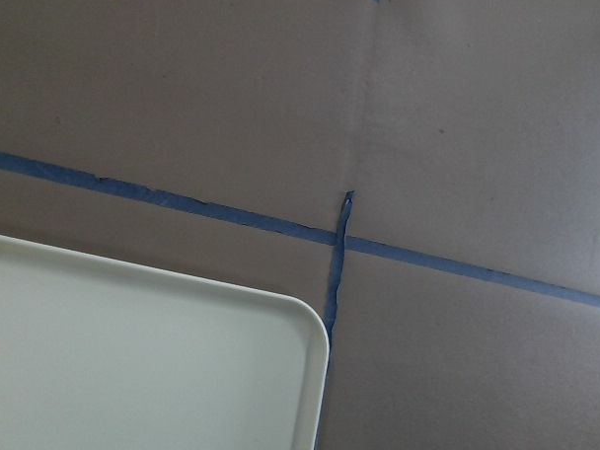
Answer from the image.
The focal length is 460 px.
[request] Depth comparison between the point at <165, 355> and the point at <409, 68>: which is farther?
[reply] When the point at <165, 355> and the point at <409, 68> are compared by camera distance, the farther is the point at <409, 68>.
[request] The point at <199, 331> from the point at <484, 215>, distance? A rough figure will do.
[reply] The distance separating the point at <199, 331> and the point at <484, 215> is roughly 0.25 m.
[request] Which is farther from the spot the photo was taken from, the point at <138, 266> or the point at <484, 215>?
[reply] In terms of distance to the camera, between the point at <138, 266> and the point at <484, 215> the larger belongs to the point at <484, 215>.
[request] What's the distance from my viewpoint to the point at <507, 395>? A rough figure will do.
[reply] The camera depth at the point at <507, 395> is 0.36 m.
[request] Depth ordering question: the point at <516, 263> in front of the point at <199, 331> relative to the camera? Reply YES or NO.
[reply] NO
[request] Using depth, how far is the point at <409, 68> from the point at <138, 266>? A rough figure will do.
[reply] The point at <409, 68> and the point at <138, 266> sit about 0.27 m from each other.
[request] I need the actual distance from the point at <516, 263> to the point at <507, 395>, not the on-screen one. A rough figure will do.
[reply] The estimated distance from the point at <507, 395> to the point at <516, 263> is 0.11 m.
